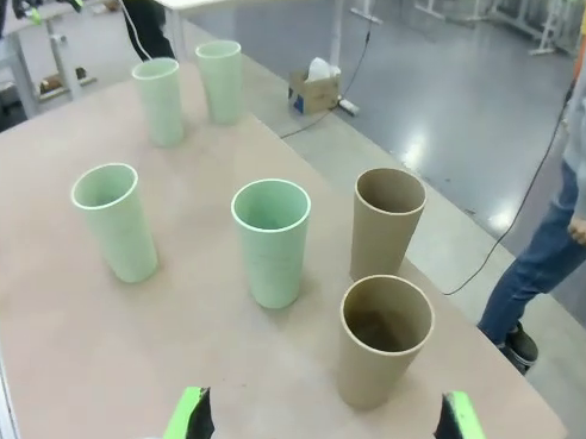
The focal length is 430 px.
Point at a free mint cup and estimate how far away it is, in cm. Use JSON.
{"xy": [270, 208], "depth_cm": 53.9}
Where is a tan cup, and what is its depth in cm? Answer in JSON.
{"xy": [387, 315], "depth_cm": 44.6}
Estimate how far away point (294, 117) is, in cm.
248.0
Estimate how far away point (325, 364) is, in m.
0.50
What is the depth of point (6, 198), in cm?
85.6
